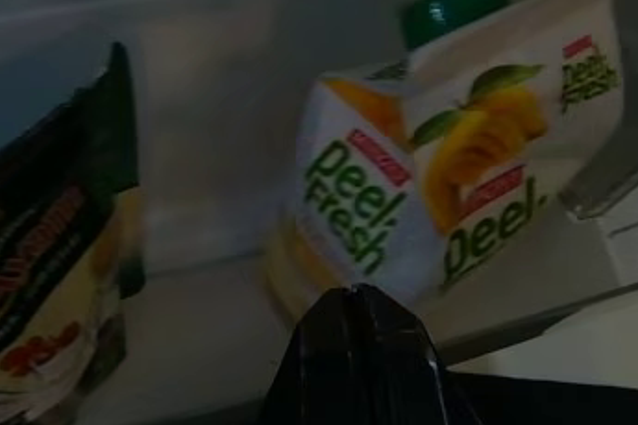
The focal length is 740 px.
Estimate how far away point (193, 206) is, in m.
0.348
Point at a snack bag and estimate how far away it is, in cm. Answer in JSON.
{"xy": [433, 159], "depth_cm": 19.3}
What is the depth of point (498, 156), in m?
0.203
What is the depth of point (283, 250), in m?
0.283
